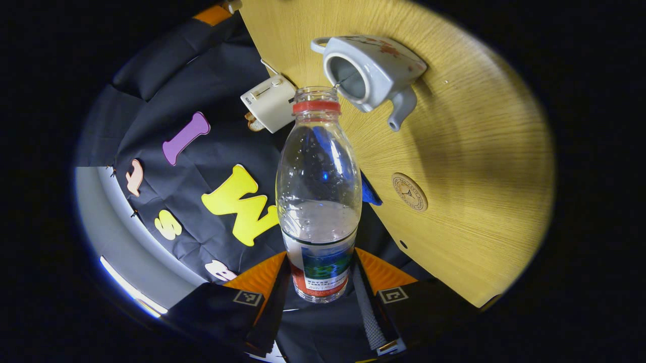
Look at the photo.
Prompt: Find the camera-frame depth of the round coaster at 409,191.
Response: 31.2 centimeters

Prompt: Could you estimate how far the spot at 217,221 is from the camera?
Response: 65.6 centimeters

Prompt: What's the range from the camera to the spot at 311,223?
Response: 9.0 centimeters

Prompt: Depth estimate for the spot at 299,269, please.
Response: 10.9 centimeters

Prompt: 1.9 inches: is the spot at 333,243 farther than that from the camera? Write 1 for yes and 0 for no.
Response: 1

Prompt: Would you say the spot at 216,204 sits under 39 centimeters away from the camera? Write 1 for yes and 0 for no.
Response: 0

